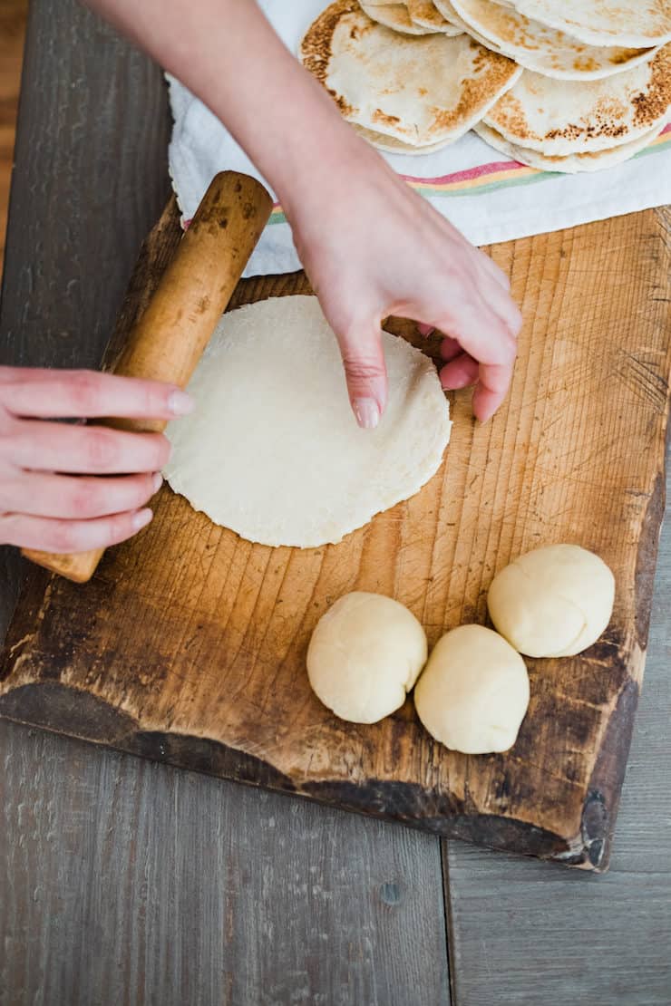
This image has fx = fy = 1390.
Prompt: Width of the flattened dough disc please.
Options: 6.3 in | 3.0 in
Response: 6.3 in

Prompt: 3 in of clearance, enough for the wooden rolling pin?
Options: No | Yes
Response: Yes

Prompt: how wide would u say the round ball of dough at x=365, y=656 is
Options: 4.0 in | 2.6 in | 1.7 in
Response: 2.6 in

Prompt: How big is the wooden rolling pin along its longest side?
Options: 9.6 in | 18.8 in | 37.0 in
Response: 9.6 in

Prompt: how far the flattened dough disc at x=300, y=430 from the wooden rolling pin at x=185, y=310
Options: 3.7 in | 2.0 in
Response: 3.7 in

